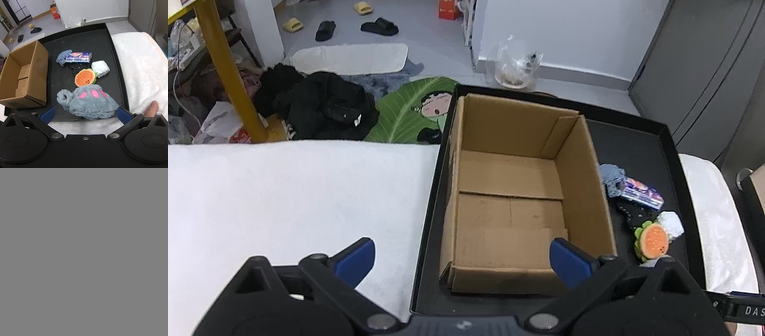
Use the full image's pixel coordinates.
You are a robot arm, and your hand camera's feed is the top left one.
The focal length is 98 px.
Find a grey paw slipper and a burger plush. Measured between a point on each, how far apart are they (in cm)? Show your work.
Grey paw slipper: pixel (89, 102), depth ≈ 17.8 cm
Burger plush: pixel (85, 78), depth ≈ 24.6 cm
Difference across the image ≈ 4.9 cm
Depth difference = 24.6 - 17.8 = 6.8 cm
Distance = √(difference across the image² + depth difference²) = √(4.9² + 6.8²) = 8.4 cm
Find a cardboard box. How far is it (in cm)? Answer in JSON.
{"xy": [21, 77], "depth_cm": 30.7}
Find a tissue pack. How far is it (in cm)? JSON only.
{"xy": [78, 57], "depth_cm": 26.2}
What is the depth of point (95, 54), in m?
0.300
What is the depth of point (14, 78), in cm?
29.3
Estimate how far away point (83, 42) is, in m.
0.332
